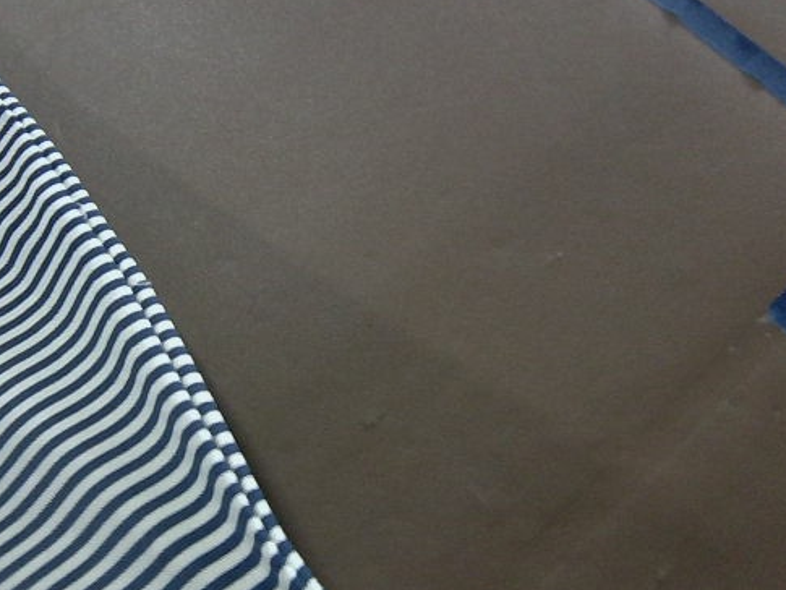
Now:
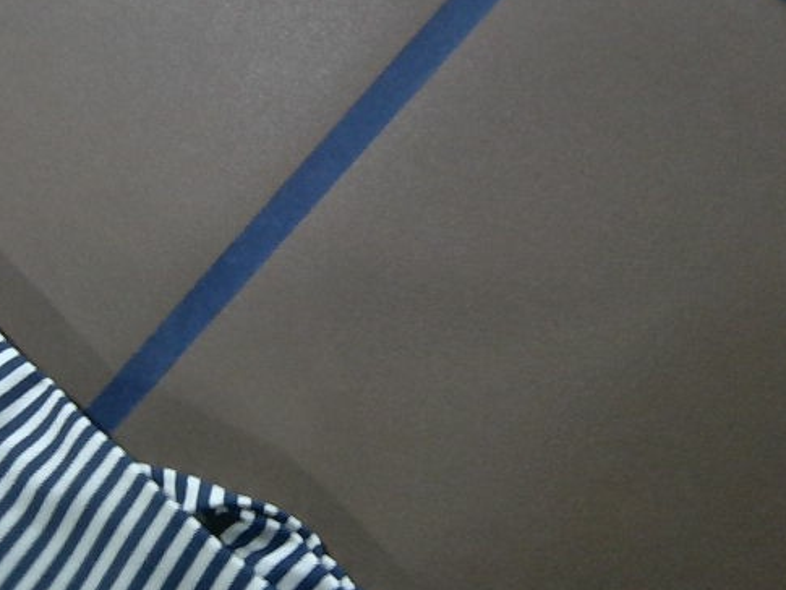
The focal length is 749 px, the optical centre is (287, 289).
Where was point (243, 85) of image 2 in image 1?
out of view
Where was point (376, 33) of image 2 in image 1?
out of view
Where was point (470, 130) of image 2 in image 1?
out of view
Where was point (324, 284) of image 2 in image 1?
out of view
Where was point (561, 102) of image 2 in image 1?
out of view
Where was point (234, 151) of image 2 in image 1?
out of view
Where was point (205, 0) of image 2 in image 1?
out of view
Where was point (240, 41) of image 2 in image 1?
out of view
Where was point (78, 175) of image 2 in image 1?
out of view
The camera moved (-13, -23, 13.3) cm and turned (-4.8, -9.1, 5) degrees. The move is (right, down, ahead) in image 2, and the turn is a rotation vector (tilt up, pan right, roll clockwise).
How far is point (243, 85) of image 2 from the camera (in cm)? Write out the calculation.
Same point in image 1: out of view, so can't triangulate
Estimated depth ≈ 19.6 cm
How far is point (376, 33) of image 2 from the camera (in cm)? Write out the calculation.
Same point in image 1: out of view, so can't triangulate
Estimated depth ≈ 18.7 cm
